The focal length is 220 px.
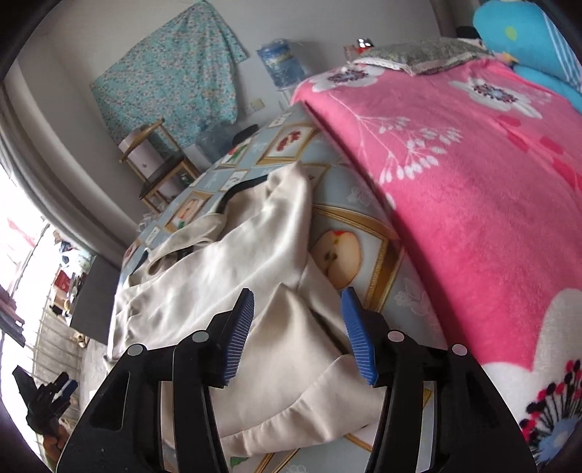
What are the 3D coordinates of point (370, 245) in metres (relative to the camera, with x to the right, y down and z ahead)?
(0.070, 0.006, 0.207)

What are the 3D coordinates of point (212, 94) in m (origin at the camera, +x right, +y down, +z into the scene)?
(-0.716, -1.217, 1.506)

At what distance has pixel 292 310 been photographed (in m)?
0.199

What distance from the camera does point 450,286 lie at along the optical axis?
16.7cm

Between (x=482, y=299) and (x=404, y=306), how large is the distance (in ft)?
0.242

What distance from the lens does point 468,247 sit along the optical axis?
0.155 m

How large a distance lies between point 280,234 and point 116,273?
161.0 cm

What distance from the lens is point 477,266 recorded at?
0.145 meters

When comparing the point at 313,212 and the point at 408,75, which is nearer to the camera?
the point at 313,212

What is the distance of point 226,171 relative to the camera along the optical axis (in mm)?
550

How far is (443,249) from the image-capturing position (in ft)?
0.580

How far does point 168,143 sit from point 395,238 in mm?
2066

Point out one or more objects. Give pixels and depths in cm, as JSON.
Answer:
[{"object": "pink floral blanket", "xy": [473, 189], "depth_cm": 17.2}]

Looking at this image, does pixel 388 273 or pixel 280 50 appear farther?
pixel 280 50

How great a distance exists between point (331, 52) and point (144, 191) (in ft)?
6.255

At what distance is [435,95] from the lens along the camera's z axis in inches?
12.35

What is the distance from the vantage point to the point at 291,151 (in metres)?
0.389

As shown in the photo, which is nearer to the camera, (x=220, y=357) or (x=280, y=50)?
(x=220, y=357)
